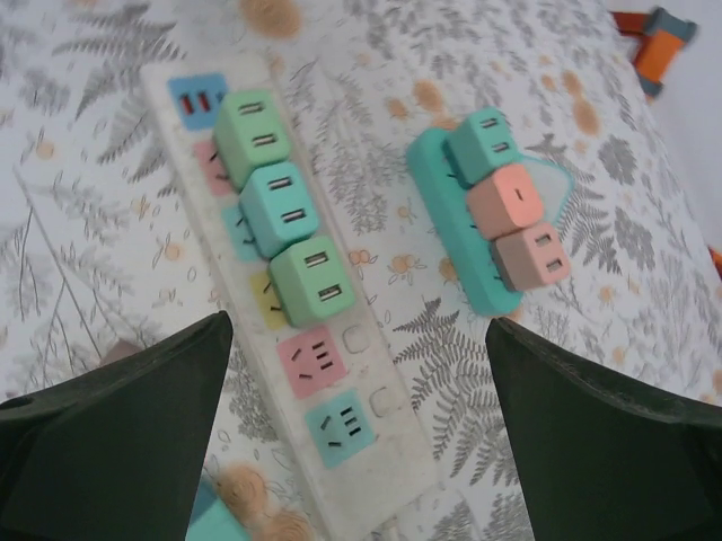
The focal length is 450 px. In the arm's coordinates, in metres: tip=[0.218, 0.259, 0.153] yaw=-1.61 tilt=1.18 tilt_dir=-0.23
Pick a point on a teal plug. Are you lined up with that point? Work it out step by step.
Teal plug: pixel (276, 203)
Where the gripper would land if lowered straight down: (272, 351)
Error right in the picture ≈ -0.014 m
Error up in the picture ≈ 0.069 m
Picture right, in the arm's axes = (cos(yaw), sin(yaw)) = (cos(-1.61), sin(-1.61)) = (-0.039, -0.999)
Picture up, in the arm's axes = (-sin(yaw), cos(yaw)) = (0.999, -0.039)
Move = error right × picture right + error up × picture up = -0.014 × (-0.039, -0.999) + 0.069 × (0.999, -0.039) = (0.069, 0.011) m
Goal = tip + move = (0.218, 0.259) + (0.069, 0.011) = (0.287, 0.270) m
Length of the move = √(0.069² + 0.011²) = 0.070 m
Lined up (within 0.02 m)? 0.070 ≥ 0.02, so no
